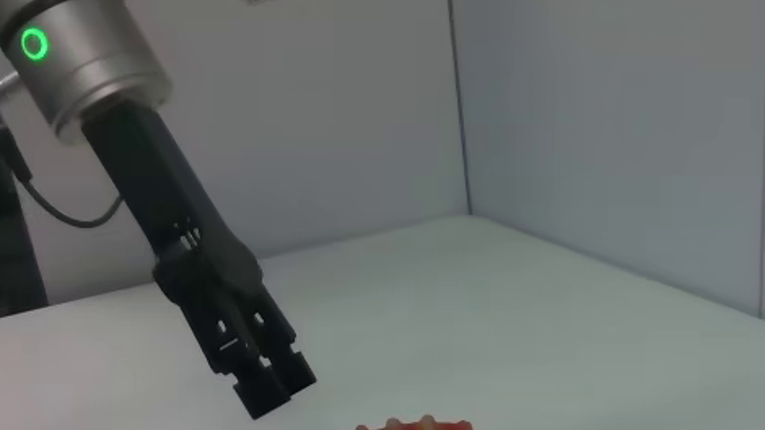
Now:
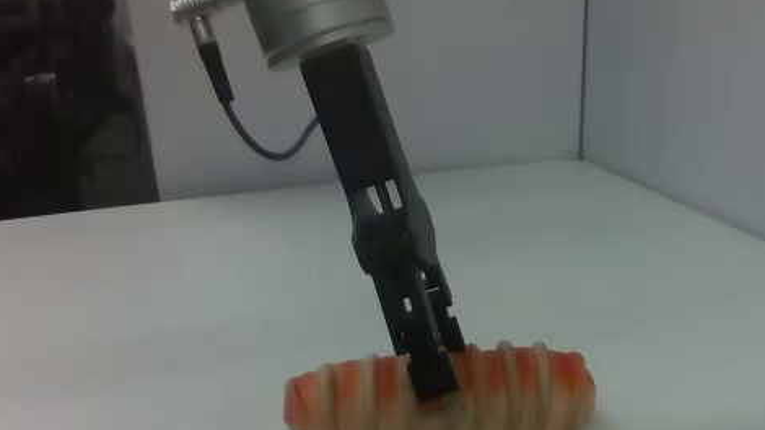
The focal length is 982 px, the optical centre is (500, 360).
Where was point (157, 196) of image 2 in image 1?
[45, 300]
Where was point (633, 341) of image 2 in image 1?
[526, 396]
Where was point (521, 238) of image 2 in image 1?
[414, 302]
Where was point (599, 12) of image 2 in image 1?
[467, 72]
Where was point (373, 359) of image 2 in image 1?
out of view
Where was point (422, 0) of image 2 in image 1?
[291, 79]
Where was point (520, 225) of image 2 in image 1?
[411, 289]
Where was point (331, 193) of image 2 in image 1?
hidden
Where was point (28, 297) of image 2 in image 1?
out of view
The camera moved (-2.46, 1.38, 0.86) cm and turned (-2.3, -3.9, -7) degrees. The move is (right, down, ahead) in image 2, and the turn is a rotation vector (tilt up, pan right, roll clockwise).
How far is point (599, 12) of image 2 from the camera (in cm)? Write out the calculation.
Same point in image 1: (467, 72)
Lens distortion: small
With the camera's turn undone = (467, 72) rotated by (2.3, 3.9, 7) degrees = (572, 31)
Disparity in x = 572 - 599 = -27 px
Pixels from centre = 572 - 500 = 72 px
Depth = (focal length * move right - pixels from centre * move ahead) / disparity = (982 * (-2.46) - 72 * 0.86) / (-27) = (-2415.72 - 61.92) / (-27) = -2477.64 / (-27) = 91.8 cm
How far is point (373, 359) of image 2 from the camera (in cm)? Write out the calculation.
Same point in image 1: out of view, so can't triangulate
Depth by eye ~ 45.5 cm
